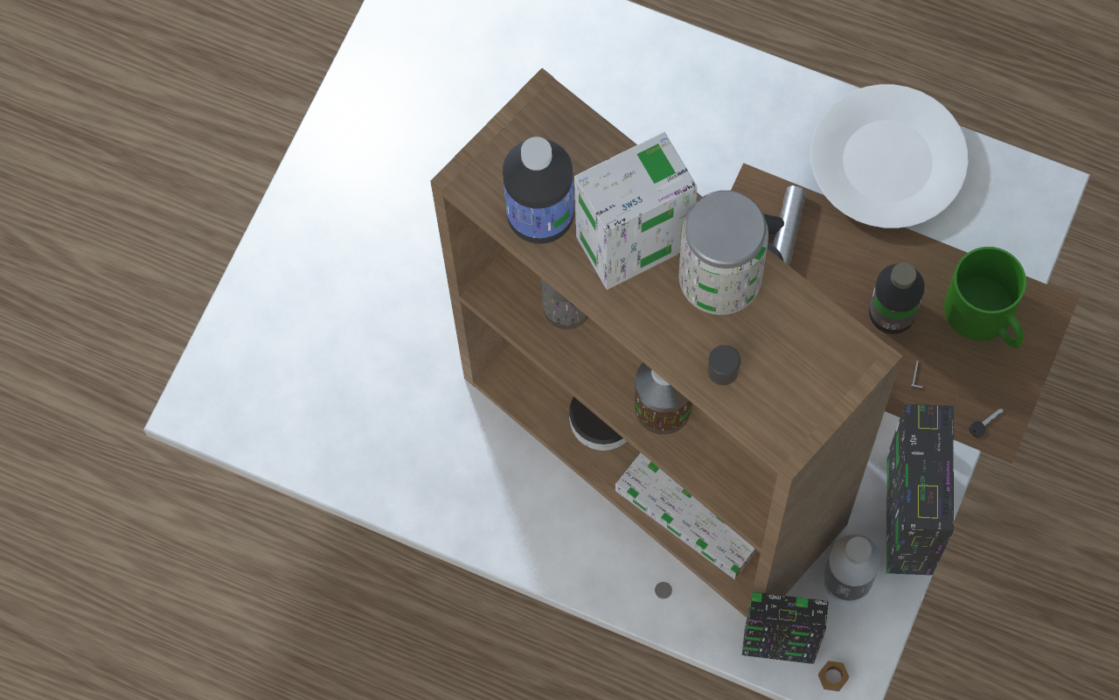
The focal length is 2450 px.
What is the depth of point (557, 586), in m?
3.031
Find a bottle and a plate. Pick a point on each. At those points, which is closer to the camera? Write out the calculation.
Bottle: at (851, 569), depth ≈ 291.0 cm
Plate: at (889, 156), depth ≈ 321.6 cm
Comparison: 291.0 < 321.6
Closer: bottle
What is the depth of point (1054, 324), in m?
3.135
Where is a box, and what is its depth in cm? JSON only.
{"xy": [633, 209], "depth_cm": 235.9}
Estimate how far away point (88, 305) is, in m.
3.917
